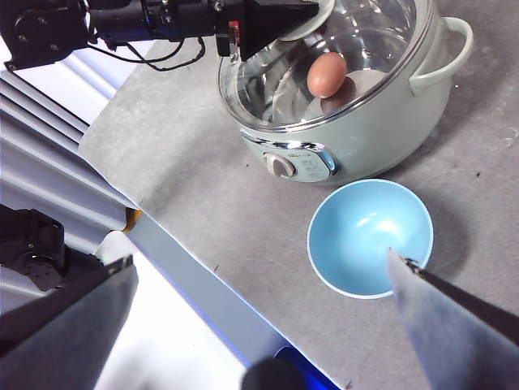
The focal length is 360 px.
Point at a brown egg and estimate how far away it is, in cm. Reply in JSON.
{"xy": [327, 72], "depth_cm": 42.7}
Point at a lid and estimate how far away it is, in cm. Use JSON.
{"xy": [375, 34], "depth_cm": 44.7}
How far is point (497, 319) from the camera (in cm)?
8.8
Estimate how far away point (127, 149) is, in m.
0.728
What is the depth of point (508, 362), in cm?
7.9
